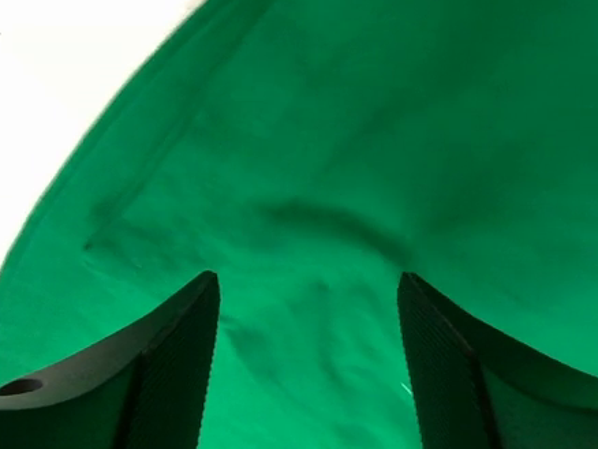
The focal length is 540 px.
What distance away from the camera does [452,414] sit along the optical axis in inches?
3.81

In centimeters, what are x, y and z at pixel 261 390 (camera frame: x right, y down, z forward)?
(-1.5, 6.5, 21.0)

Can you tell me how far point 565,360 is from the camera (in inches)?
6.79

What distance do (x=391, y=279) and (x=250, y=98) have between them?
70 mm

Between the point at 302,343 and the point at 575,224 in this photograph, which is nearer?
the point at 575,224

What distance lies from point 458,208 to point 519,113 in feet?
0.10

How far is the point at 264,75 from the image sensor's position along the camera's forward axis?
141 mm

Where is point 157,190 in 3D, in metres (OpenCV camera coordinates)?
(-0.044, -0.011, 0.168)

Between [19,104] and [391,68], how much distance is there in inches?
4.37

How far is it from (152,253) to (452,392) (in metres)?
0.12

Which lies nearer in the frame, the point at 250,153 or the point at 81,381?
the point at 81,381

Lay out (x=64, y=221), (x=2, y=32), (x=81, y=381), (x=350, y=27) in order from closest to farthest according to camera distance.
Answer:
(x=81, y=381)
(x=350, y=27)
(x=2, y=32)
(x=64, y=221)

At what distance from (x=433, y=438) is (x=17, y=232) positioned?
0.16 meters

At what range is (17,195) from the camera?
7.28 inches

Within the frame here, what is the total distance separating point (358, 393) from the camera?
198mm

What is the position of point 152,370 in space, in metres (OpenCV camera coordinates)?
(-0.024, 0.024, 0.089)

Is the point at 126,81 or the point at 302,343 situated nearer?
the point at 126,81

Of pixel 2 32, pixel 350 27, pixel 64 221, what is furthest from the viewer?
pixel 64 221

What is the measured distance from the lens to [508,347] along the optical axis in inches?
3.62

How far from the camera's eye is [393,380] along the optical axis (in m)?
0.19

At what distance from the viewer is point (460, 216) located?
0.15m

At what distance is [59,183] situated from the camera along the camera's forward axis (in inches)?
7.00
